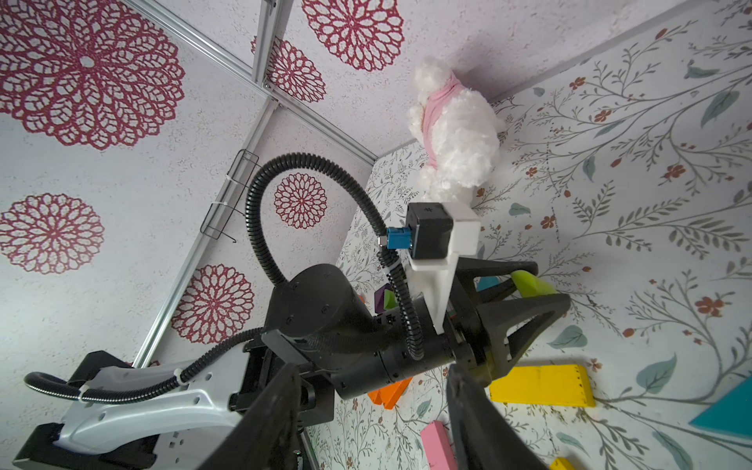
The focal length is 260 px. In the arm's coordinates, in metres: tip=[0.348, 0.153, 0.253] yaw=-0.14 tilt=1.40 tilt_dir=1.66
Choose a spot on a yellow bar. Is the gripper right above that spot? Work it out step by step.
Yellow bar: at (552, 385)
Going straight down, the gripper lands at: (638, 461)
Error right in the picture ~ -0.029 m
Error up in the picture ~ 0.053 m
Picture right, in the arm's axes = (cos(yaw), sin(yaw)) = (cos(-0.14), sin(-0.14)) = (0.990, -0.140)
Picture up, in the arm's axes = (-sin(yaw), cos(yaw)) = (0.140, 0.990)
Move = error right * picture right + error up * picture up = -0.029 * (0.990, -0.140) + 0.053 * (0.140, 0.990) = (-0.021, 0.057) m
Target = tip + move = (0.348, 0.153) + (-0.021, 0.057) = (0.327, 0.210) m
Distance to move = sqrt((-0.021)**2 + 0.057**2) = 0.061 m
Lined up (within 0.02 m)? 0.061 >= 0.02, so no
